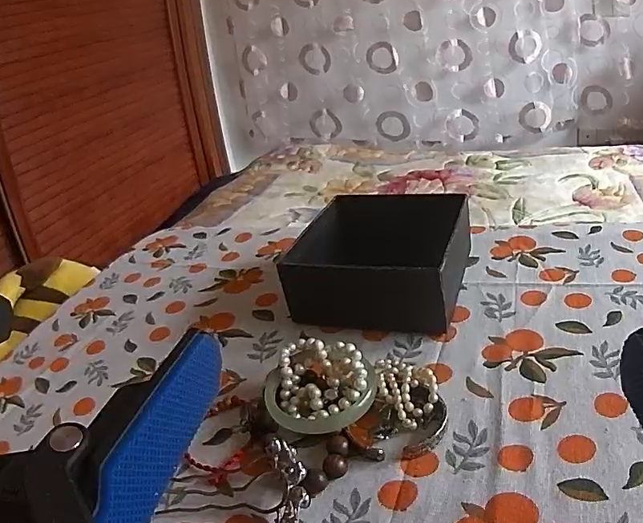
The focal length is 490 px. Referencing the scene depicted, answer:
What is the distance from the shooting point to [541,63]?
1850 millimetres

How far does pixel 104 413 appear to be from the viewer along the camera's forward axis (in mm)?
85

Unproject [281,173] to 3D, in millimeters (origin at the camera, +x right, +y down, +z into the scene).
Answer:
(-126, -262, 1482)

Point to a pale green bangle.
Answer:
(280,407)

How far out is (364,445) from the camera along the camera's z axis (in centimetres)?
27.0

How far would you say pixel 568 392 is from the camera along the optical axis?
0.27 m

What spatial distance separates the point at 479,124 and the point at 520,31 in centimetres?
46.8

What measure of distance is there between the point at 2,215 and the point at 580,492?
1.07 m

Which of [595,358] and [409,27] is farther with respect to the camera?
[409,27]

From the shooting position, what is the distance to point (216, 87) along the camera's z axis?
242.9cm

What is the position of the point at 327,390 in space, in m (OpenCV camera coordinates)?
(0.002, 0.080, 0.302)

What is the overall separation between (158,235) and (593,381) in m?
0.53

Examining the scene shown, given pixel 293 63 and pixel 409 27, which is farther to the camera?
pixel 293 63

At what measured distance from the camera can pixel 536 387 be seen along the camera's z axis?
28.2 cm

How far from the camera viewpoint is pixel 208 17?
225.7cm

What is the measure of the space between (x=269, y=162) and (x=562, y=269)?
1.30 meters

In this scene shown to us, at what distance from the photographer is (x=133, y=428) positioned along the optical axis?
0.08 m
